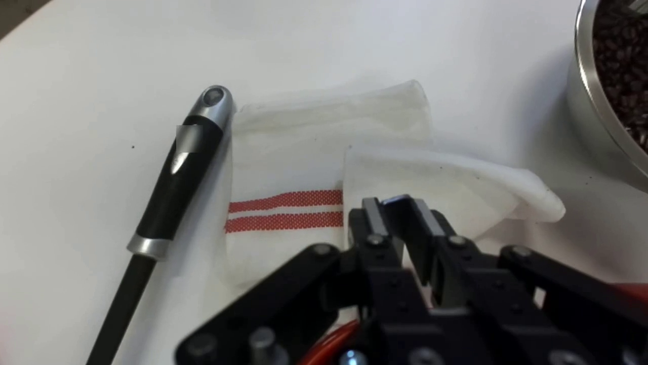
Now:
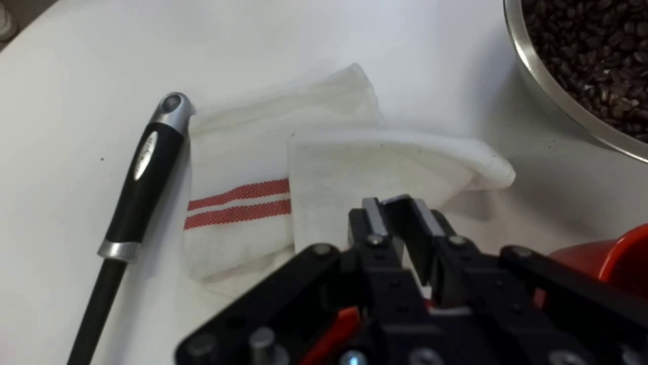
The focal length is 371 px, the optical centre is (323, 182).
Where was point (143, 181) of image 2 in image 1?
[180, 175]
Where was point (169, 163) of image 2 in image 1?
[210, 160]
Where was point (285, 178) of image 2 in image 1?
[335, 190]
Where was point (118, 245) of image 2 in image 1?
[149, 241]
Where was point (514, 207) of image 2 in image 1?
[551, 240]
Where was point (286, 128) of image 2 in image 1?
[335, 136]
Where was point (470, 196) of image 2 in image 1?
[508, 225]
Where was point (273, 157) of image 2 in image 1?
[320, 166]
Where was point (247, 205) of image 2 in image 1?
[294, 213]
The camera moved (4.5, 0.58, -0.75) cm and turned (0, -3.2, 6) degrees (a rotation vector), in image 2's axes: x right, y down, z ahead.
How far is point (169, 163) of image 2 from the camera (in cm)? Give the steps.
Match in image 1: (210, 160)
Lens distortion: small
Without the rotation = (210, 160) rotated by (0, 3.2, -6) degrees = (231, 171)
Shift in x = 231 - 169 = 62 px
Pixels from centre = 231 - 323 = -92 px
Depth = (focal length * move right - pixels from centre * move ahead) / shift = (371 * 4.5 - (-92) * (-0.75)) / 62 = (1669.5 - 69) / 62 = 1600.5 / 62 = 25.8 cm
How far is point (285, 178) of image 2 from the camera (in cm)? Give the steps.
Match in image 1: (335, 190)
Lens distortion: small
Without the rotation = (335, 190) rotated by (0, 3.2, -6) degrees = (357, 188)
Shift in x = 357 - 285 = 72 px
Pixels from centre = 357 - 323 = 34 px
Depth = (focal length * move right - pixels from centre * move ahead) / shift = (371 * 4.5 - 34 * (-0.75)) / 72 = (1669.5 - (-25.5)) / 72 = 1695 / 72 = 23.5 cm
